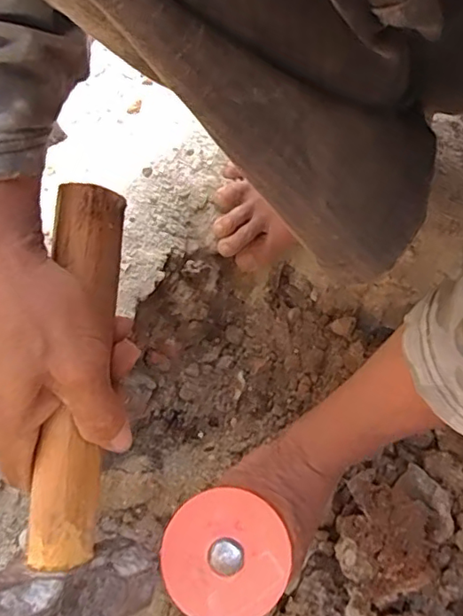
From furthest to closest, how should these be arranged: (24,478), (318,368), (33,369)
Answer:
1. (318,368)
2. (24,478)
3. (33,369)

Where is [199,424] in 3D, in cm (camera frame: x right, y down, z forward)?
(-3.0, 11.1, 53.8)

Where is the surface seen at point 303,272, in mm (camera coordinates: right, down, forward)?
(70, -34, 538)

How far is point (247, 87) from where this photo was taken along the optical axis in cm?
20.0

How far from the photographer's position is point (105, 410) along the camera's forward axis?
0.28 metres

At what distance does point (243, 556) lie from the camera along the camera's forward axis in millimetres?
350

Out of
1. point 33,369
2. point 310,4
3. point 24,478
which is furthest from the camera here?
point 24,478

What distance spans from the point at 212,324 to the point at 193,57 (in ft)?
1.22

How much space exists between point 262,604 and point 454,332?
0.668 ft

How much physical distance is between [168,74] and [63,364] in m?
0.14

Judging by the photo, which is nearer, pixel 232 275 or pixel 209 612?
pixel 209 612

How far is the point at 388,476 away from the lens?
1.580 ft

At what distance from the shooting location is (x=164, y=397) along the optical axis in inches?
20.20

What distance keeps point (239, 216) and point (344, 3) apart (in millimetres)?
320

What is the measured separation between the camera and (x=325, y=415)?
346 millimetres

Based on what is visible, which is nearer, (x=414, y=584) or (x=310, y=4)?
(x=310, y=4)

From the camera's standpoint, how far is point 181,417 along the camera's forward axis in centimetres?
52.7

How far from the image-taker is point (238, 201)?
1.662 feet

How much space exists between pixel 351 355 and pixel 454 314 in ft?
0.77

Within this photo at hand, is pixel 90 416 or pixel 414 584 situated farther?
pixel 414 584

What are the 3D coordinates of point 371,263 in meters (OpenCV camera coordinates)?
(0.073, -0.023, 0.293)

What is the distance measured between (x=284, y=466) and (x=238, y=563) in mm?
63

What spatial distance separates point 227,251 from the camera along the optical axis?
503 mm
